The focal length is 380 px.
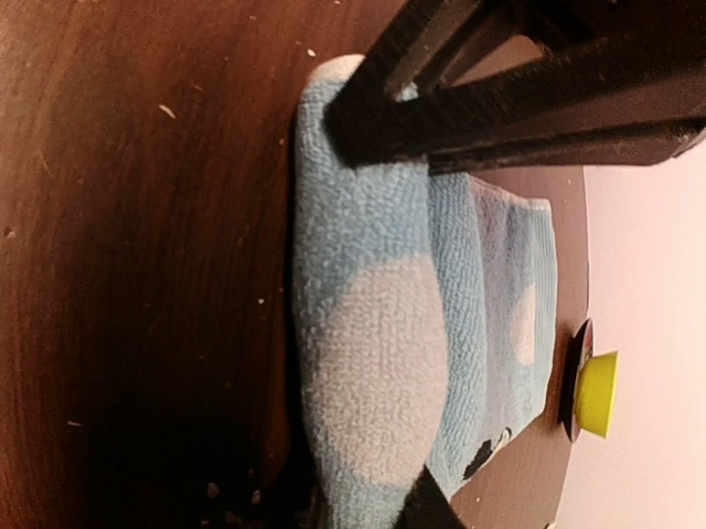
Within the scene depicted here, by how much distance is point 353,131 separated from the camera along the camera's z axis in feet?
0.238

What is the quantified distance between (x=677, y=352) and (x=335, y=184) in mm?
612

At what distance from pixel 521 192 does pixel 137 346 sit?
0.239 metres

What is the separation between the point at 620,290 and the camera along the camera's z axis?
491 millimetres

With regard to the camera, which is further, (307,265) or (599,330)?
(599,330)

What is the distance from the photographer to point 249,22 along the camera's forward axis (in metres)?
0.081

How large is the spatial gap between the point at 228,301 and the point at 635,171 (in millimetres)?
663

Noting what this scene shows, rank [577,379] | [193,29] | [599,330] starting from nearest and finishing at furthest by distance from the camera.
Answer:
[193,29], [577,379], [599,330]

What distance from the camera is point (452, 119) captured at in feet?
0.201

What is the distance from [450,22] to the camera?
0.234 ft

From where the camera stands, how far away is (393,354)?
6.6 cm

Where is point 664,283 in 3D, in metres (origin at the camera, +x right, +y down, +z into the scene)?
(0.473, 0.033, 0.443)

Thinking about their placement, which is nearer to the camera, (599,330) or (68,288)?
(68,288)

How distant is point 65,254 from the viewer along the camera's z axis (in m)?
0.052

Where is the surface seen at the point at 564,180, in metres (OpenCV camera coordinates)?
(0.236, -0.094, 0.378)

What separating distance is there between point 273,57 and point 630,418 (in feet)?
2.102

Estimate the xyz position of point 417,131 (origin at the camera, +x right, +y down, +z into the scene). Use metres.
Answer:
(0.011, -0.024, 0.065)

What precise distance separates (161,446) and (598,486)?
65.7 cm

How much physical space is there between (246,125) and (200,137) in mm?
13

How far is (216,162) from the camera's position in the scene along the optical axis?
0.250ft

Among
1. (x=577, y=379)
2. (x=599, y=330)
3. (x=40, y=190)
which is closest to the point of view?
(x=40, y=190)

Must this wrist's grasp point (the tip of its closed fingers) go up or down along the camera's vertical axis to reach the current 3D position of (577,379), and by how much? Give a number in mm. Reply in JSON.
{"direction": "down", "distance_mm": 76}

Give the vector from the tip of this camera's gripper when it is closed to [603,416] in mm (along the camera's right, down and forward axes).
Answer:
(278, 121, 246)

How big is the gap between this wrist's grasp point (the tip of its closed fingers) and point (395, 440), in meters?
0.036

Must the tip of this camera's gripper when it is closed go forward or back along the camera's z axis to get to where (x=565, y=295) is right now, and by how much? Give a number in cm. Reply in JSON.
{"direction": "forward", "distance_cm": 26.7}

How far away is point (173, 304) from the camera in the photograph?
6.9 centimetres
